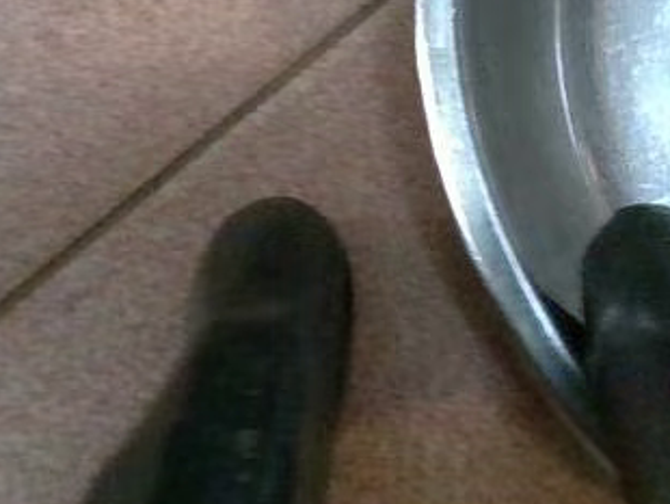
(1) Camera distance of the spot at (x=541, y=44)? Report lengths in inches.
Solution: Estimated at 4.5 inches.
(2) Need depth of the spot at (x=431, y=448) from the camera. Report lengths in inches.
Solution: About 4.2 inches.
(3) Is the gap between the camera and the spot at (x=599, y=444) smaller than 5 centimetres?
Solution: no
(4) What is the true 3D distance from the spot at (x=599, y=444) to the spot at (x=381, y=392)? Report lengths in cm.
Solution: Estimated: 2.8 centimetres.
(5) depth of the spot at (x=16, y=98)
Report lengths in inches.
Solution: It's about 4.6 inches away.
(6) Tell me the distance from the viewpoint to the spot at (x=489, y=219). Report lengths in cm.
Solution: Depth: 9.8 centimetres.
